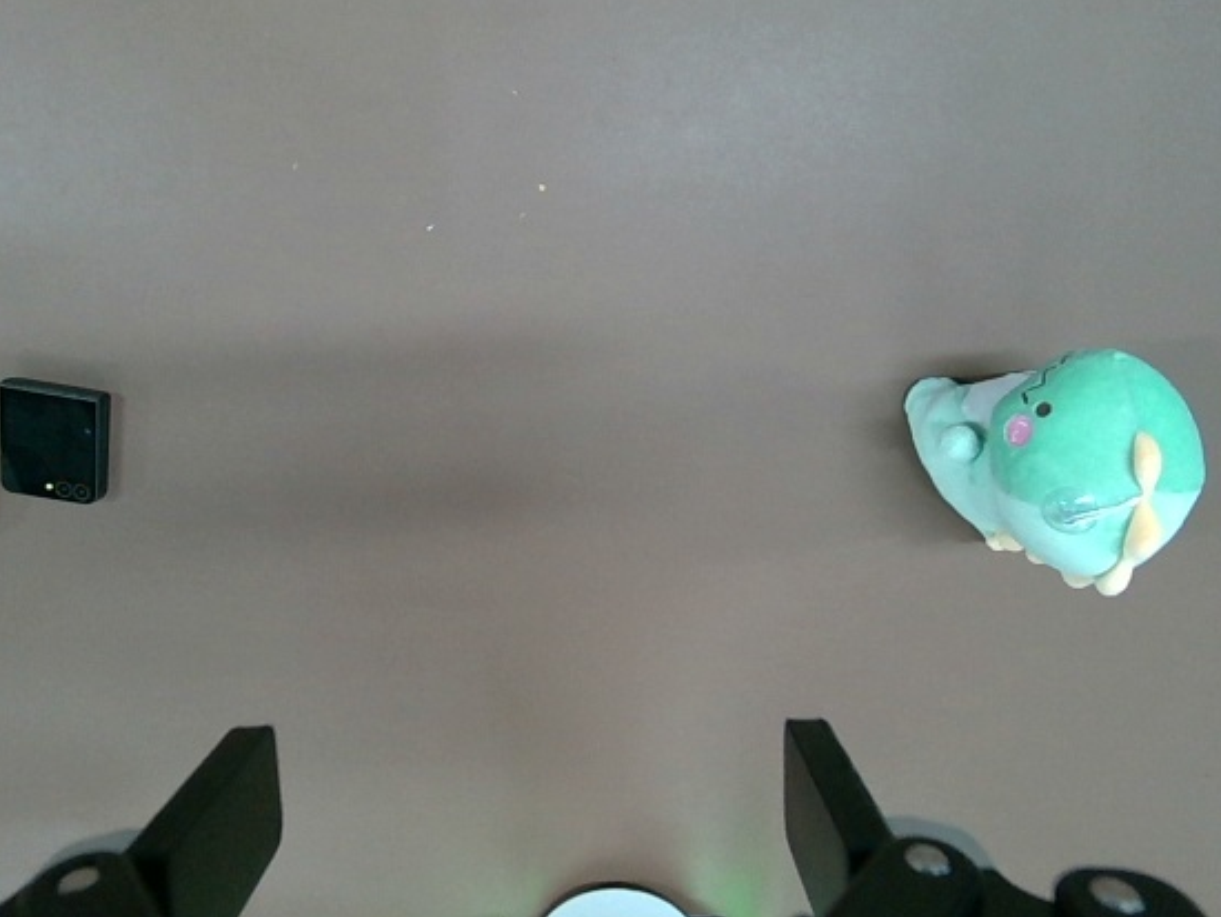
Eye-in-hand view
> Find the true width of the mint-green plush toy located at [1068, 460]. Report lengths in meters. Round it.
That'd be about 0.16 m.
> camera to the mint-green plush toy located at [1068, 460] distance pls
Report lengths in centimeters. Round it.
Roughly 44 cm from the viewpoint.
